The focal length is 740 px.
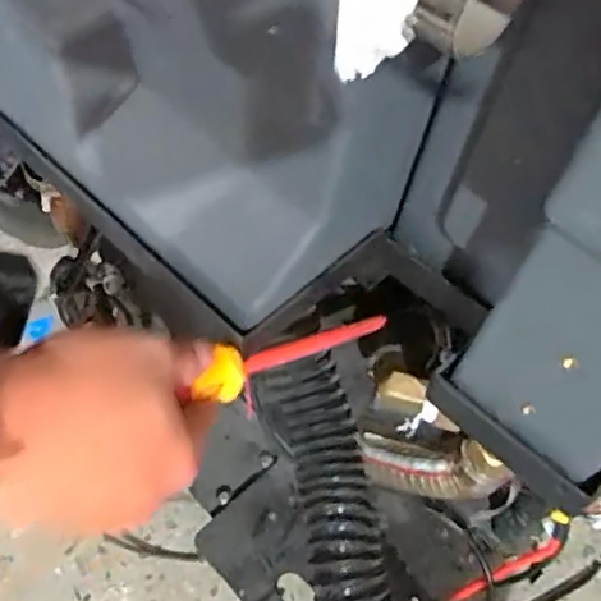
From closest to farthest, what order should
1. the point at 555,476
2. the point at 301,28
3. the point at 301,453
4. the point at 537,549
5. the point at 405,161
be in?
the point at 301,28 → the point at 555,476 → the point at 405,161 → the point at 301,453 → the point at 537,549

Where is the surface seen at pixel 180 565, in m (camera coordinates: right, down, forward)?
(-0.108, 0.240, 0.650)

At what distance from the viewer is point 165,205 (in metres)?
0.359

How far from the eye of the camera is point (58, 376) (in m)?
0.236

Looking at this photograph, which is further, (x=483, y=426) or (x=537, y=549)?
(x=537, y=549)

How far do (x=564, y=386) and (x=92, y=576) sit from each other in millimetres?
488

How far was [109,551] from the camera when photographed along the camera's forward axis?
2.120 ft

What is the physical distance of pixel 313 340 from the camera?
1.535ft

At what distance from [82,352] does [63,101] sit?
0.543ft

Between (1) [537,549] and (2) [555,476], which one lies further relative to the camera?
(1) [537,549]

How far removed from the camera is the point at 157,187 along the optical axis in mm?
359

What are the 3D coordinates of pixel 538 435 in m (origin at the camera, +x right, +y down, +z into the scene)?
(0.098, 0.057, 0.322)

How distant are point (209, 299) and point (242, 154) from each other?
73 millimetres

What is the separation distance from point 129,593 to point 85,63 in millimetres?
473

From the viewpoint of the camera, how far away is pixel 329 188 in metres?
0.317

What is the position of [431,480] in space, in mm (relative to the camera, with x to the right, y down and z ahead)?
(80, 113, 475)

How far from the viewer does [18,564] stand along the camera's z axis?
0.631m

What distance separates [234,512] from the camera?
0.536 m

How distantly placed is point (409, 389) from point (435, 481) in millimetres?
109

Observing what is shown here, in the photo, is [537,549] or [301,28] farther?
[537,549]

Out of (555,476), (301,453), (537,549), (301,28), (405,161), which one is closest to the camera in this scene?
(301,28)

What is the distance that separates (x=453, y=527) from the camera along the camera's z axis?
551mm

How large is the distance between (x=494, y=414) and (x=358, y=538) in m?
0.134
